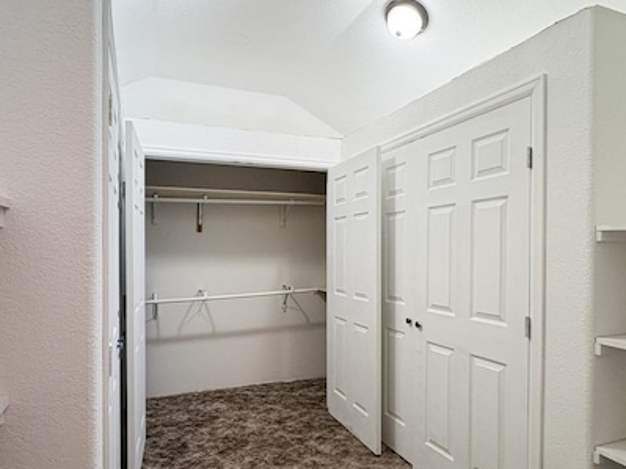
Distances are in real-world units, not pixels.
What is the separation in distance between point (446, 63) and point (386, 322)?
1587 millimetres

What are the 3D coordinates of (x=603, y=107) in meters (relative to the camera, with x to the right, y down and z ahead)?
(1.02, -0.44, 1.54)

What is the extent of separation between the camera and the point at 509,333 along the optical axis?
71.9 inches

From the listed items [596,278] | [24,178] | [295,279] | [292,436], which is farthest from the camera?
[295,279]

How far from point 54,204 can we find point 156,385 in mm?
3065

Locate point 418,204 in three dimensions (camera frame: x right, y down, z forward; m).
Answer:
(0.59, -0.16, 2.38)

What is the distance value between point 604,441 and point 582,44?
4.72 feet

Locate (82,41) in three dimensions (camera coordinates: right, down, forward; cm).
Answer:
(-54, -44, 93)

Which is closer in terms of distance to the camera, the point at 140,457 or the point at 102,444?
the point at 102,444

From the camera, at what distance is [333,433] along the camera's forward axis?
281cm

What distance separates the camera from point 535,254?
170cm

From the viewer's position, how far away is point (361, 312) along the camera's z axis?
2728mm

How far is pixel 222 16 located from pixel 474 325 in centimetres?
212

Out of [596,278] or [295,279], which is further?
[295,279]

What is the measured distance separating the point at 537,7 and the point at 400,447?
2.45 meters

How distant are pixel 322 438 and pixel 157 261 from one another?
204cm

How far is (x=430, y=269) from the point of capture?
7.49ft

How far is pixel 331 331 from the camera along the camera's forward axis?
3164mm

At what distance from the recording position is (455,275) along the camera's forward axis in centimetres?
212

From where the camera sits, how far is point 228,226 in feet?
12.5

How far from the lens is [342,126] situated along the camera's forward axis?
3.39 meters

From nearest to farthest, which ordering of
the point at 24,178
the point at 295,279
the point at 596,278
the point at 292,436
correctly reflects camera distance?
the point at 24,178
the point at 596,278
the point at 292,436
the point at 295,279
